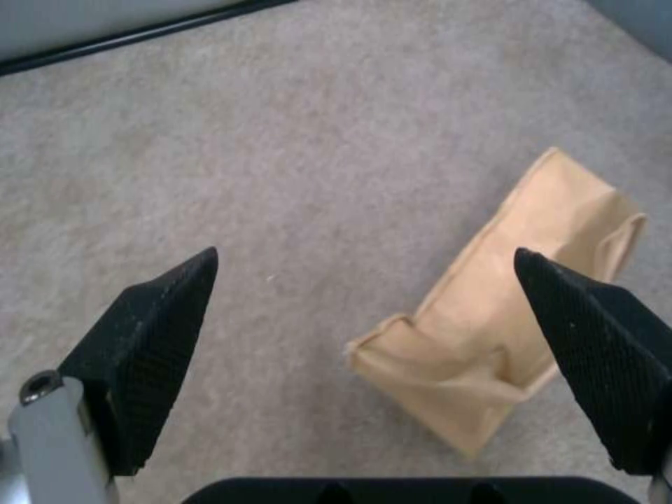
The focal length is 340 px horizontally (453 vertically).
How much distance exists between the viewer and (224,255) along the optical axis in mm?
257

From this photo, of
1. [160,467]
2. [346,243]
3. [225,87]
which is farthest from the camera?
[225,87]

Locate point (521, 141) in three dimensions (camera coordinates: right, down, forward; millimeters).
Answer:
(173, -77, 313)

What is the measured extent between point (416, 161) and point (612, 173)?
0.554ft

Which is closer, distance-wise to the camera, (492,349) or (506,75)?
(492,349)

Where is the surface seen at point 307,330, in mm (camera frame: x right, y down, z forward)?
(-19, 39, 226)

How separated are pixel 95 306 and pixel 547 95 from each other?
0.430 metres

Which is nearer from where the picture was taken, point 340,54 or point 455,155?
point 455,155

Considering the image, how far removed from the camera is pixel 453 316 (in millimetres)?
225

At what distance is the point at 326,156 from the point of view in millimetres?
307

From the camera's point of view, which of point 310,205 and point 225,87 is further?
point 225,87

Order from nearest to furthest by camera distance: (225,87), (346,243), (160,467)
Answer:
(160,467), (346,243), (225,87)

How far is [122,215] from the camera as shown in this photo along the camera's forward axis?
0.277m

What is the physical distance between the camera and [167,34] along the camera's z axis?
1.366 ft

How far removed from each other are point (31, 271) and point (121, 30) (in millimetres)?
262

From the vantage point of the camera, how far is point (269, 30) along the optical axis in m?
0.417

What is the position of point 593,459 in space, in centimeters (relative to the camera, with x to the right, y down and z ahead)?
(14.9, 8.9, 19.4)

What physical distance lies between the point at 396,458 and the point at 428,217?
14.0 centimetres

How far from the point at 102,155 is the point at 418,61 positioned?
0.330 metres

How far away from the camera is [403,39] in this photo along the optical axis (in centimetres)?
40.4

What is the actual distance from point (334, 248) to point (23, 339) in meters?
0.216

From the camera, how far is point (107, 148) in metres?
0.318

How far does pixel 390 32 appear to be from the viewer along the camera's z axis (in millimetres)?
411
